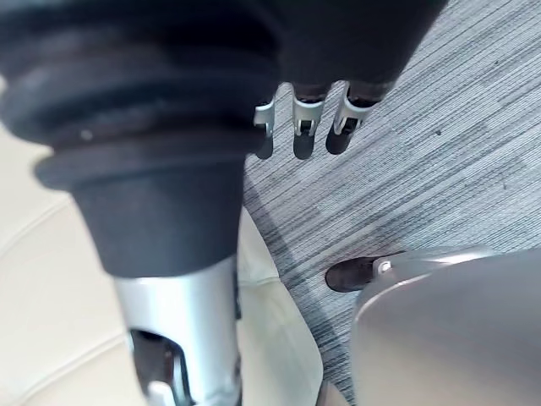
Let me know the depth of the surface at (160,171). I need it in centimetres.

Roughly 4.9 centimetres.

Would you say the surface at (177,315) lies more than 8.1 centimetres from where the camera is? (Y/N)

N

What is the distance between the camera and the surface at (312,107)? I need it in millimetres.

166 millimetres.

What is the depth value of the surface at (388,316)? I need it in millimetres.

Somewhere near 139 millimetres.

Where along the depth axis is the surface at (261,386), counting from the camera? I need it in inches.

Its depth is about 10.3 inches.

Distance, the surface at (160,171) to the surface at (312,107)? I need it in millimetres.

My estimate is 141 millimetres.

